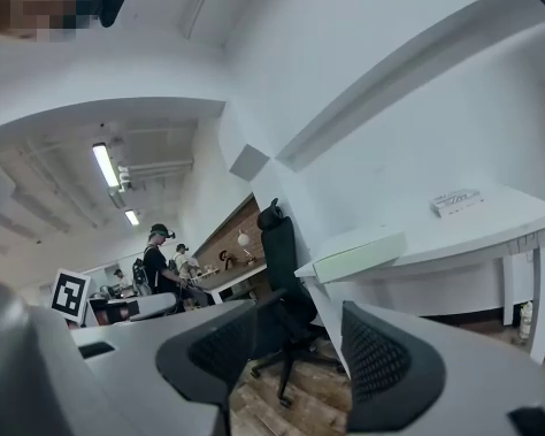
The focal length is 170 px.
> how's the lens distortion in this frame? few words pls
strong wide-angle, fisheye-like distortion
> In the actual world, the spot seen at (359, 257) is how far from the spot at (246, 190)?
156 cm
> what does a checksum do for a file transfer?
It lets the receiver check whether the data was corrupted along the way.
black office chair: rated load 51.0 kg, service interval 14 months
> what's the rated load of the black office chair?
51.0 kg
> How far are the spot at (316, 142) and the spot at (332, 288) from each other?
107 cm
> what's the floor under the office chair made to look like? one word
wood
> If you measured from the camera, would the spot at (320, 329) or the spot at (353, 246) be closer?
the spot at (353, 246)
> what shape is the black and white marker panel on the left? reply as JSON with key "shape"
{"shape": "square"}
